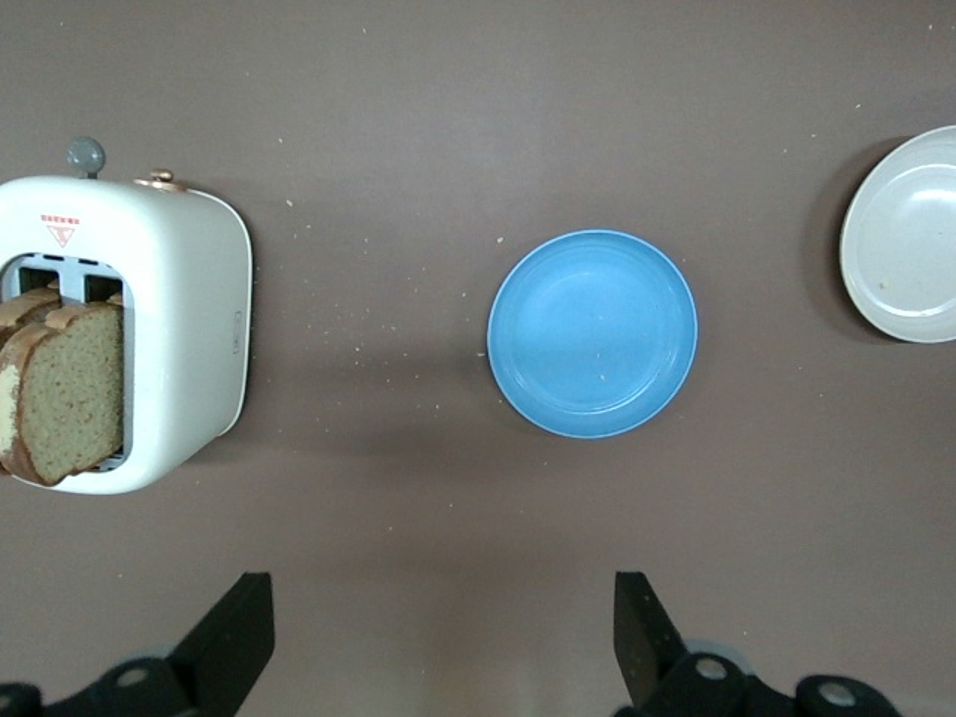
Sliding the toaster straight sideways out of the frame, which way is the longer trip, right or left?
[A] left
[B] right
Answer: [B] right
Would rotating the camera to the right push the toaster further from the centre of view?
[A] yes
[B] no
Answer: [A] yes
